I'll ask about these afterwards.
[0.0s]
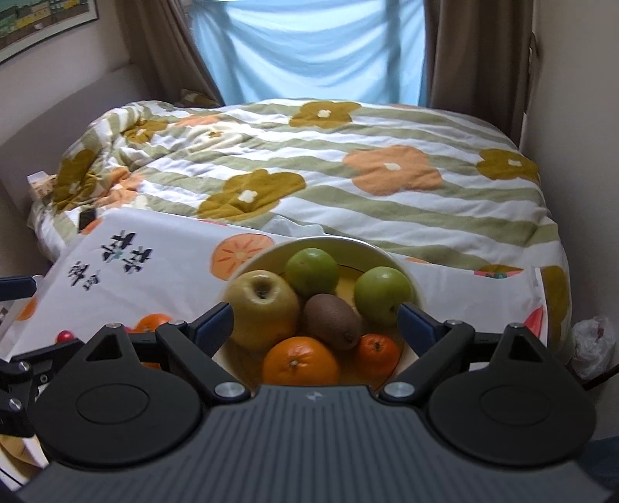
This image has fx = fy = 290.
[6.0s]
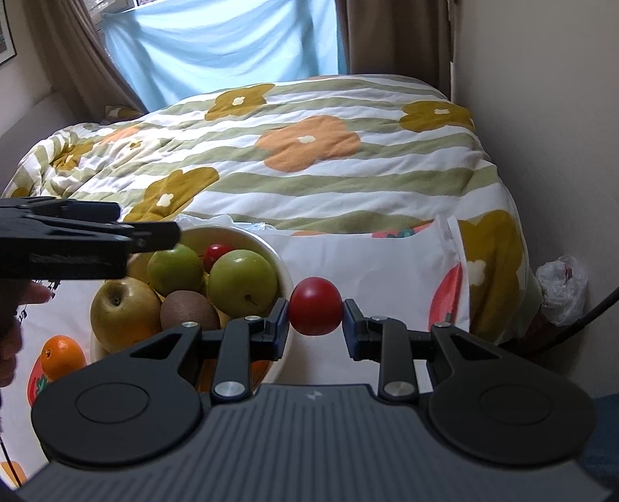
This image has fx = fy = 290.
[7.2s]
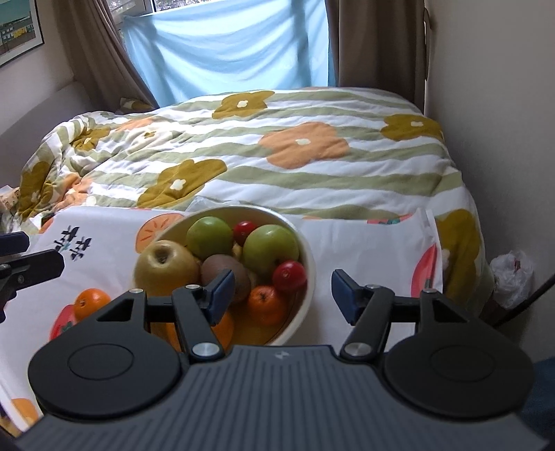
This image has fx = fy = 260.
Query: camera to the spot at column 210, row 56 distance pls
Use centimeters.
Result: 133.9cm.
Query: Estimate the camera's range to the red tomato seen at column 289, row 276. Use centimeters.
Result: 22.5cm.
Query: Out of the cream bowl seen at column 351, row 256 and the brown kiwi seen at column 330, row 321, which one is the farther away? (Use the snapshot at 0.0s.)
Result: The cream bowl.
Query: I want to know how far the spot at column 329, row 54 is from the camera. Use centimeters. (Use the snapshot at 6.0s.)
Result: 126.2cm.
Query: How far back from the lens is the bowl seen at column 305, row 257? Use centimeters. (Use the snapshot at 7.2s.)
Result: 25.1cm.
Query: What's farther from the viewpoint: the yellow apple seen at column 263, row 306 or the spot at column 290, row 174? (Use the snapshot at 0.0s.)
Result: The spot at column 290, row 174.
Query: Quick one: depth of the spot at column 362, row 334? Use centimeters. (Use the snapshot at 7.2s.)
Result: 6.5cm.
